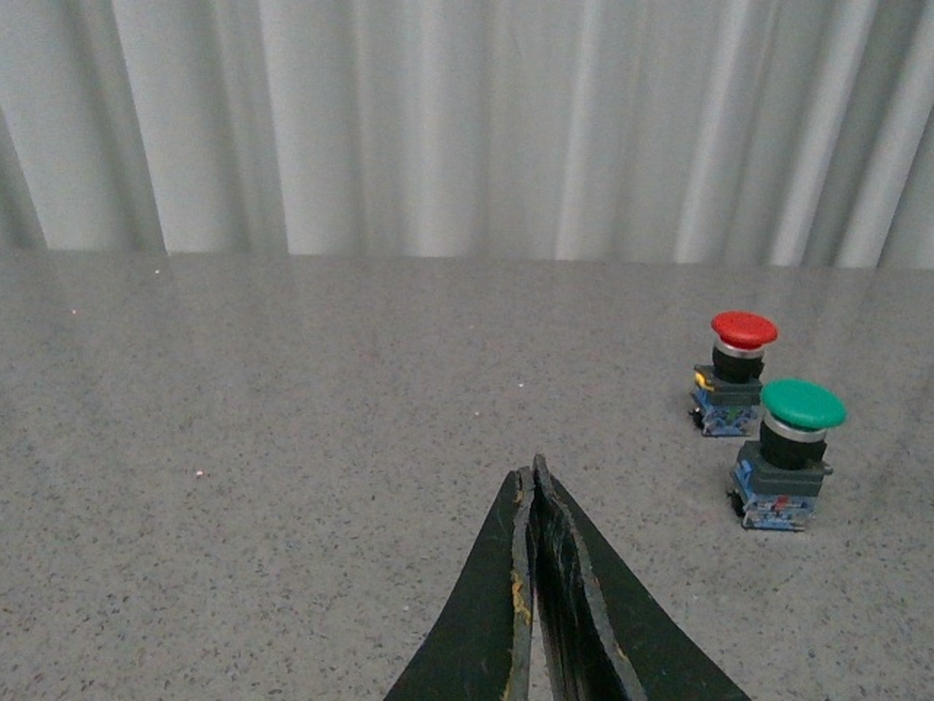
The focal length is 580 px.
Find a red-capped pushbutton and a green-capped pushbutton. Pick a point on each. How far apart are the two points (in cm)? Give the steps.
Red-capped pushbutton: at (740, 329), depth ≈ 34.8 cm
Green-capped pushbutton: at (803, 405), depth ≈ 27.4 cm
Gap across the image ≈ 4.0 cm
Depth gap = 34.8 − 27.4 = 7.4 cm
Distance = √(gap across the image² + depth gap²) = √(4.0² + 7.4²) = 8.4 cm
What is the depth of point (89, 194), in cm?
67.6
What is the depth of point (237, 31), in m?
0.59
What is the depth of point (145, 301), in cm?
57.5
